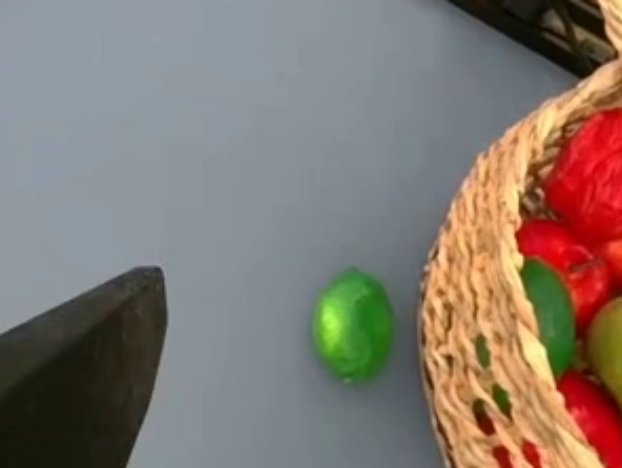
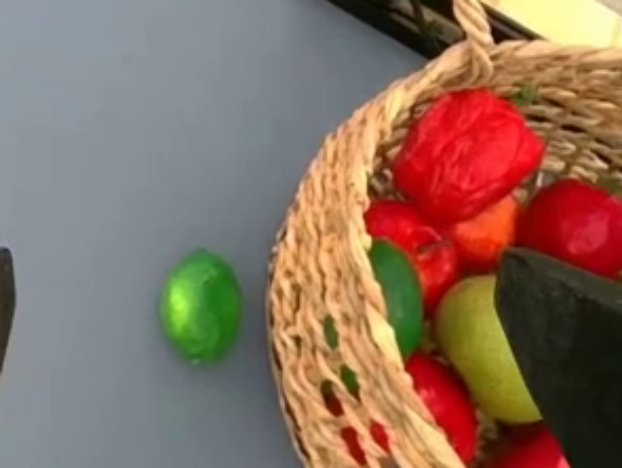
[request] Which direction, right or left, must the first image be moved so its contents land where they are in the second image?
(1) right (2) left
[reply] 2
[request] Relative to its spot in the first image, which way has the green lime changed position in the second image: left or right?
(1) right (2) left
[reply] 2
